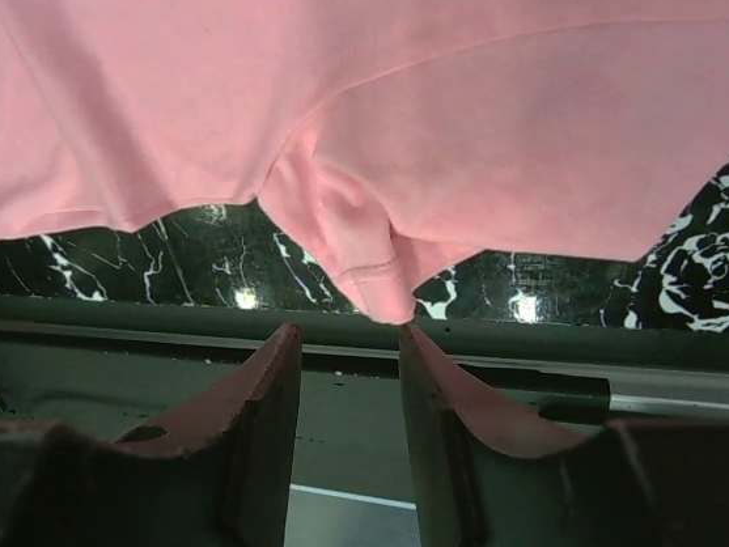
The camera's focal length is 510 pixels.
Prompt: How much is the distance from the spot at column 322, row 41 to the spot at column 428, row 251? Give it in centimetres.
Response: approx 9.5 cm

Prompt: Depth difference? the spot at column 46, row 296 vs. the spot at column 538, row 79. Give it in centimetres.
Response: Around 14.5 cm, I think.

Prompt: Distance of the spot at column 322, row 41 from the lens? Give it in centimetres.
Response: The camera is 18.5 cm from the spot at column 322, row 41.

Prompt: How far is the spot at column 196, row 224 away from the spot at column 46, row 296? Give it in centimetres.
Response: 14.2 cm

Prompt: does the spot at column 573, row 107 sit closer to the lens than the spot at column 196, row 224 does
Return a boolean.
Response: true

